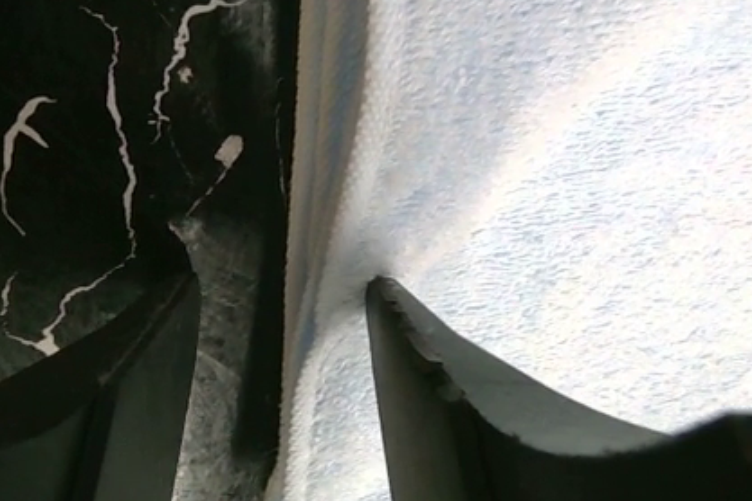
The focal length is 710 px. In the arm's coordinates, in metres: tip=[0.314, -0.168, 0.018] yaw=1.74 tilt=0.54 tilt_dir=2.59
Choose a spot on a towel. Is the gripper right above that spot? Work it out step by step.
Towel: pixel (579, 92)
Where the gripper would land: (278, 297)
Offset right in the image ≈ 0.057 m
Offset up in the image ≈ 0.044 m
Image right, in the arm's axes = (cos(yaw), sin(yaw)) = (cos(1.74), sin(1.74)) = (-0.168, 0.986)
Image up, in the arm's axes = (-sin(yaw), cos(yaw)) = (-0.986, -0.168)
Move = offset right × image right + offset up × image up = 0.057 × (-0.168, 0.986) + 0.044 × (-0.986, -0.168) = (-0.053, 0.049) m
Goal = tip + move = (0.314, -0.168) + (-0.053, 0.049) = (0.261, -0.119) m
Distance to move = √((-0.053)² + 0.049²) = 0.072 m
Lined up (within 0.02 m)? 0.072 ≥ 0.02, so no
